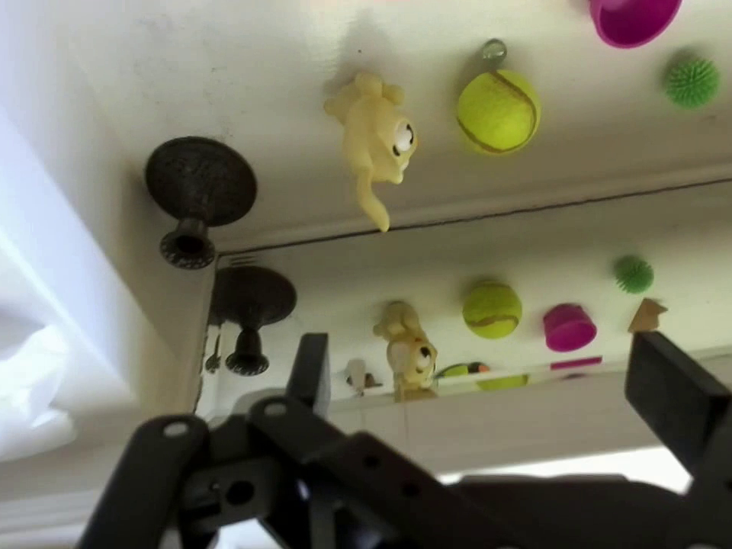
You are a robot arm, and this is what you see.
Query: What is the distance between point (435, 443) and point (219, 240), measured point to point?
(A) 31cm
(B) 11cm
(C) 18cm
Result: (A) 31cm
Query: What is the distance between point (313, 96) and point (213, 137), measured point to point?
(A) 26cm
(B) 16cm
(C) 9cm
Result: (C) 9cm
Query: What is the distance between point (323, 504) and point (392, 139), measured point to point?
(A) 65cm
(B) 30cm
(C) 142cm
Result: (B) 30cm
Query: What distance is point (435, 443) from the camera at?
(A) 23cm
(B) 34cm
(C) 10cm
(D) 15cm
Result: (B) 34cm
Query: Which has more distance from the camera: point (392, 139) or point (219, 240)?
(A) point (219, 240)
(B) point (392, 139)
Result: (A) point (219, 240)
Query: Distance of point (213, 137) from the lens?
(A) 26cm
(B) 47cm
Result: (B) 47cm
